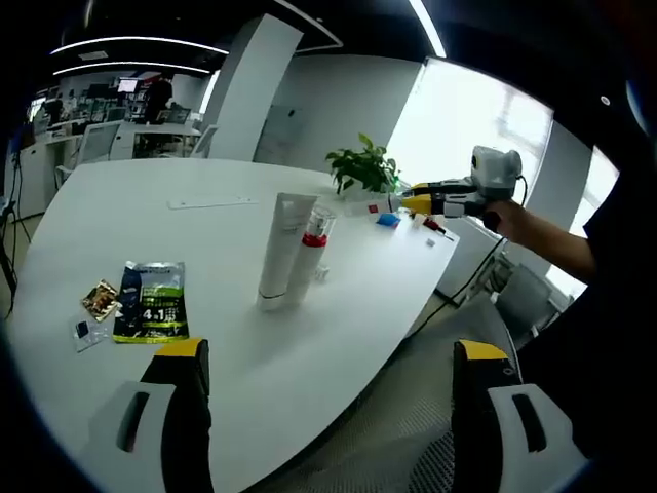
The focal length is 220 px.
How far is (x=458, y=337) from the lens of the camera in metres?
0.271

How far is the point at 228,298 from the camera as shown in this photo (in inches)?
12.05

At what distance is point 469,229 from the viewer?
2.023 metres

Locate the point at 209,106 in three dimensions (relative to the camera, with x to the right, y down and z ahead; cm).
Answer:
(-177.6, -202.3, 228.5)

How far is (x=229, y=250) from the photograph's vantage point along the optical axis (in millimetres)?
409

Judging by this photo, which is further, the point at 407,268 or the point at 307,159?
the point at 307,159

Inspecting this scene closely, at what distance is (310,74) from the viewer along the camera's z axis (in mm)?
2919

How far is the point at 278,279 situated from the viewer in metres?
0.293

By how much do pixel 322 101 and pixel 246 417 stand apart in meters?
3.663

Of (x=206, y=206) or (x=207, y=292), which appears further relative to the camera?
(x=206, y=206)

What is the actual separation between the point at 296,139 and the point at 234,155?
1102 mm

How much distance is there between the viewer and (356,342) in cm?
32.6

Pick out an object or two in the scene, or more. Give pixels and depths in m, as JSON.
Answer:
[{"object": "white table", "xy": [205, 205], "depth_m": 0.525}, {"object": "red-collared bottle", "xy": [306, 257], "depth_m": 0.303}, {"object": "white tube", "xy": [277, 252], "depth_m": 0.268}]

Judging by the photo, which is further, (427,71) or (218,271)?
(427,71)

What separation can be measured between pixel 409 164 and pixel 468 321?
247.6 centimetres

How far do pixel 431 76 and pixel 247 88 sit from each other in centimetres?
239.8

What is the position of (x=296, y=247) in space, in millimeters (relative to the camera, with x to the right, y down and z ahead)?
(-48, 1, 284)

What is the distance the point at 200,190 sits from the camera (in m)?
0.595
